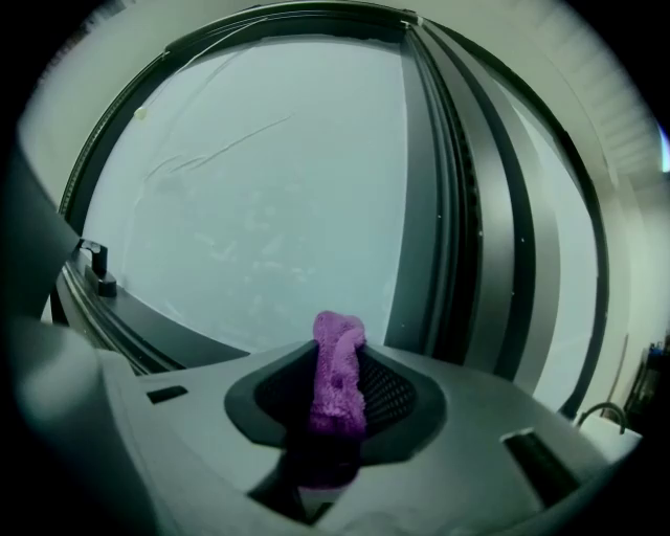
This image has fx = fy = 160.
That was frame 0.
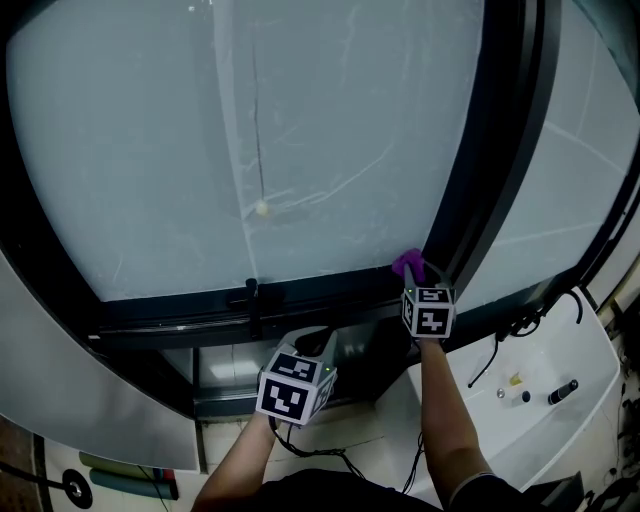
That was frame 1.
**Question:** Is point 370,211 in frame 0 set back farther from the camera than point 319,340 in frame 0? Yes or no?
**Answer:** Yes

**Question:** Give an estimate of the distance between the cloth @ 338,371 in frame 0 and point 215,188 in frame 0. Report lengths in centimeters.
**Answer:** 21.2 centimetres

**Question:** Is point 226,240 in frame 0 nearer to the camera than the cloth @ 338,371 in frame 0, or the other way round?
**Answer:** The cloth @ 338,371 in frame 0

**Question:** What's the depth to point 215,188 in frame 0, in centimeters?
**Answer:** 14.2 centimetres

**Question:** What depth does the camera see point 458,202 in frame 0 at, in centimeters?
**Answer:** 8.7 centimetres

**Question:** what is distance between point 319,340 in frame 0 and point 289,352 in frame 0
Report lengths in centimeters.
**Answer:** 2.5 centimetres

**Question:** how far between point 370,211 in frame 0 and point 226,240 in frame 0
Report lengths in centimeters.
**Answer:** 14.6 centimetres

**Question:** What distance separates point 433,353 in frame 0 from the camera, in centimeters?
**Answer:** 8.2 centimetres

